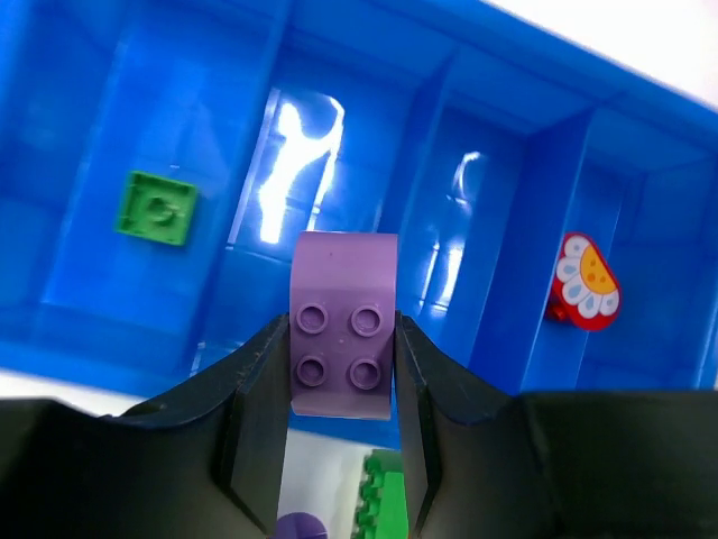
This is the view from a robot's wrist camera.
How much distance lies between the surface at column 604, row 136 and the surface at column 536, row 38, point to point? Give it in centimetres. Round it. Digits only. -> 9
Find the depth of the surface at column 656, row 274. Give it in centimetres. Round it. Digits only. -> 26
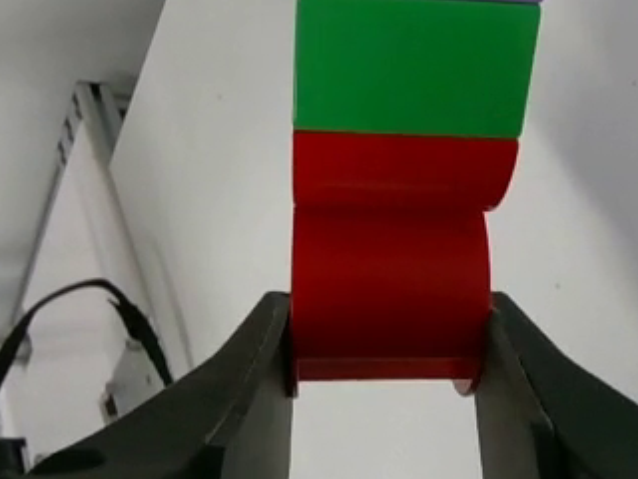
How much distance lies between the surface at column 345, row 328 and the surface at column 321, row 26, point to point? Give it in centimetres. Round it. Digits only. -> 5
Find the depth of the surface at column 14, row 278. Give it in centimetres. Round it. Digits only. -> 91
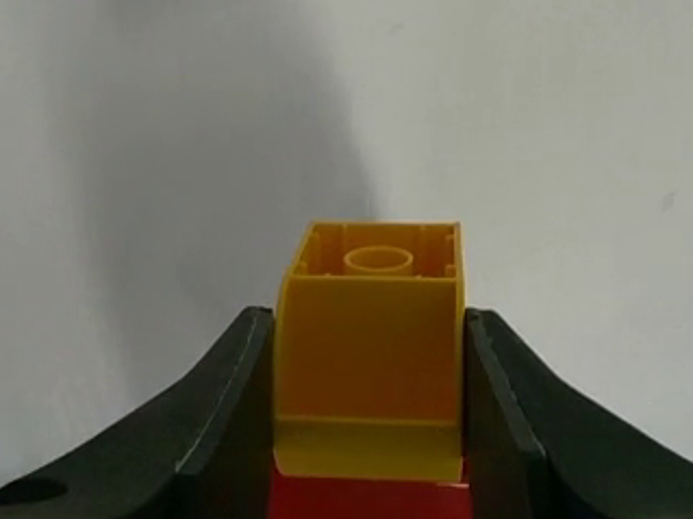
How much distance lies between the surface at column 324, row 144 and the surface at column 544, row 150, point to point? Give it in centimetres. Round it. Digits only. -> 8
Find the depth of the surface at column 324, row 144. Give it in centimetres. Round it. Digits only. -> 29
